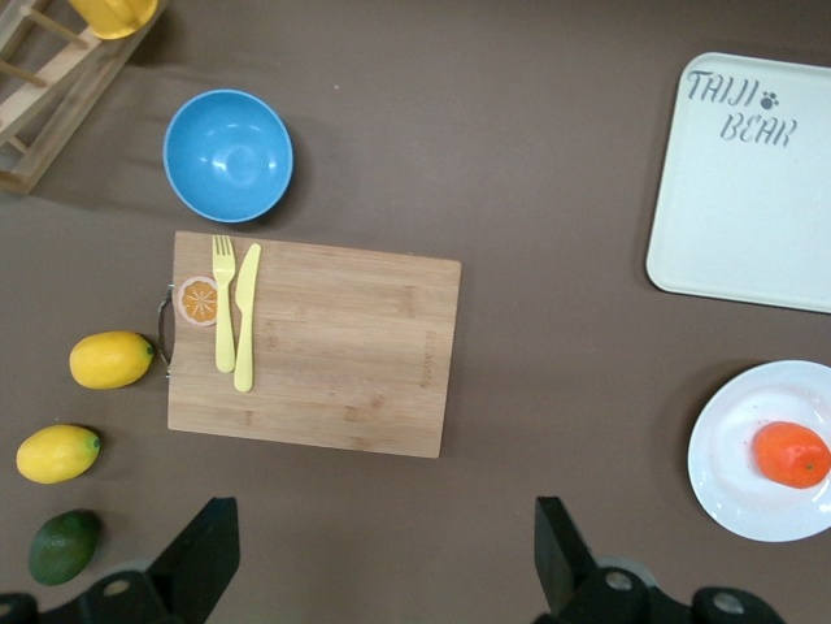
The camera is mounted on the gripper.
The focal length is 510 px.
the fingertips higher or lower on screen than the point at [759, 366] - lower
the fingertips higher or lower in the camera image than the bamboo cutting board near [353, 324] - lower
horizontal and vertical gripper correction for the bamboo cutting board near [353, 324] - 6.6 cm to the left; 1.8 cm up
